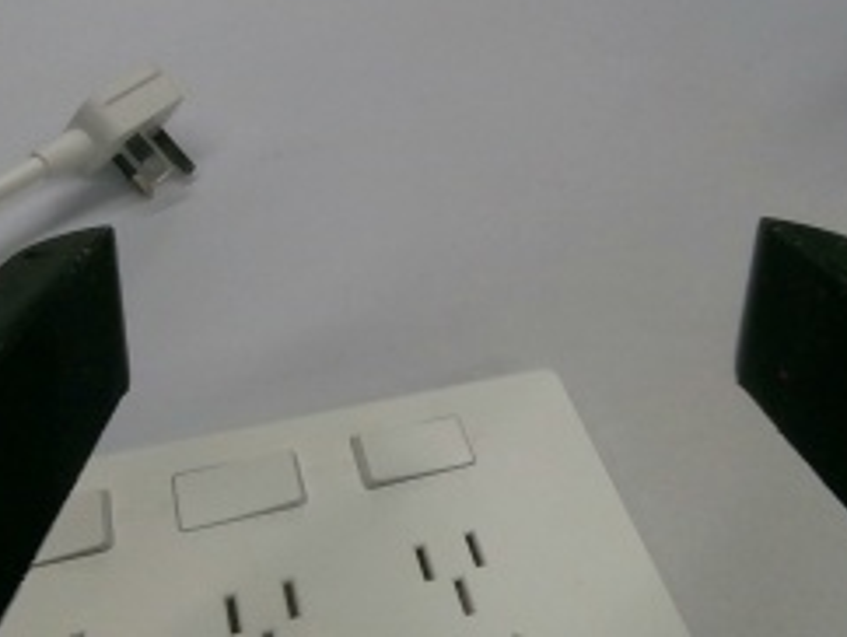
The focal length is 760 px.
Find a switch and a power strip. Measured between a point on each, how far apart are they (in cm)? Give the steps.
Switch: pixel (243, 488), depth ≈ 17.8 cm
Power strip: pixel (407, 516), depth ≈ 18.0 cm
Difference in the image plane ≈ 3.9 cm
Depth difference = 18.0 - 17.8 = 0.2 cm
Total distance = √(difference in the image plane² + depth difference²) = √(3.9² + 0.2²) = 3.9 cm
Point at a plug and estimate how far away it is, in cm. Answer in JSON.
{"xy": [113, 134], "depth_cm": 24.4}
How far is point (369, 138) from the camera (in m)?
0.303
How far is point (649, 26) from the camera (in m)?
0.387
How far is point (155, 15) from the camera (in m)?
0.338
